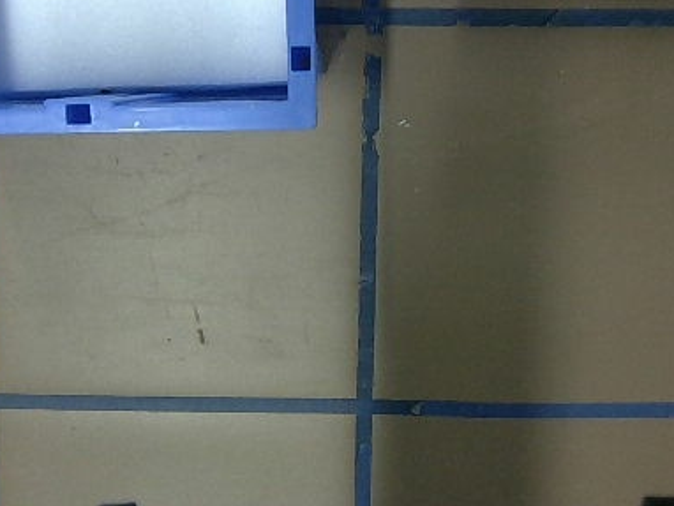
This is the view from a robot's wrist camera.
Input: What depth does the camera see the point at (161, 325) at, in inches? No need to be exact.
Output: about 20 inches
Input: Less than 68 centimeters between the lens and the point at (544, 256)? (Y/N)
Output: Y
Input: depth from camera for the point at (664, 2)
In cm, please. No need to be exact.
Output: about 47 centimeters
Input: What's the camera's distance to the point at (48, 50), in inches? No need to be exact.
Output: about 18 inches
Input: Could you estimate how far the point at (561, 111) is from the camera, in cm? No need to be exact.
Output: about 48 centimeters
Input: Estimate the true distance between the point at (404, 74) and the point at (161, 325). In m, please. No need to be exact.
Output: about 0.21 meters
